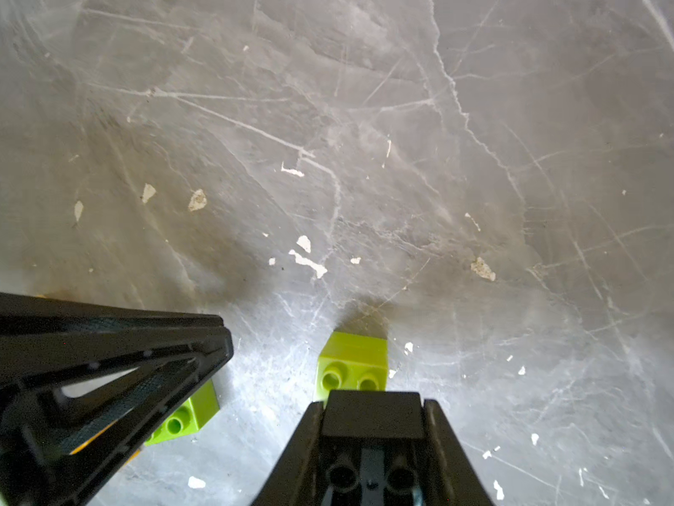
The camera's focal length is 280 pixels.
- Please report the distance between the lens and the point at (354, 218). Round it.
- 17 cm.
- How far from the camera would you say the point at (97, 362) is? Round it.
- 10 cm.
- Quick one: depth of the point at (409, 437)? Round it.
- 7 cm.
- Need depth of the point at (337, 311) from the camera. Round it.
- 17 cm.
- So how much further back is the point at (156, 152) than the point at (611, 296), then? Round it.
- 4 cm.
- Estimate how far from the lens the point at (433, 130) is. Round it.
- 16 cm.
- how far between the point at (611, 296) and the point at (337, 311)
Round it.
- 16 cm.
